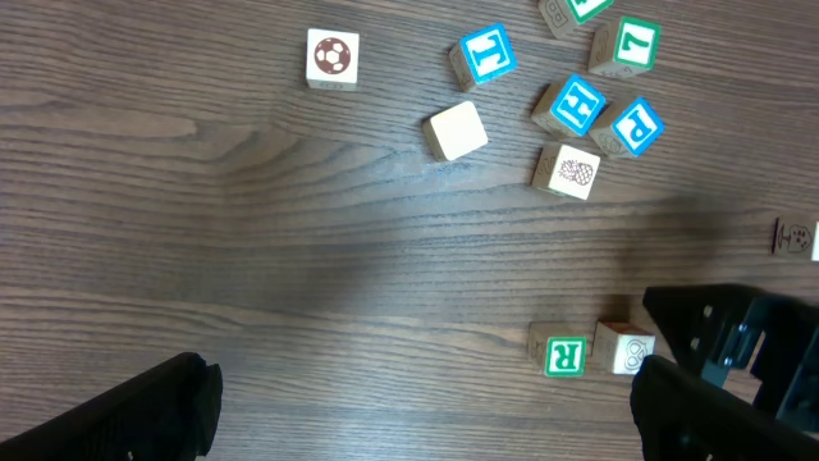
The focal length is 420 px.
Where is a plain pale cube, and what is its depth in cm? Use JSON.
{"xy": [453, 128], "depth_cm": 26.3}
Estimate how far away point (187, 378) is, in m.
0.090
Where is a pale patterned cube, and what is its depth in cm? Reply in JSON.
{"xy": [330, 45], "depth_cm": 24.7}
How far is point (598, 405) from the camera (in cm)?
34.1
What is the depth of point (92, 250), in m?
0.272
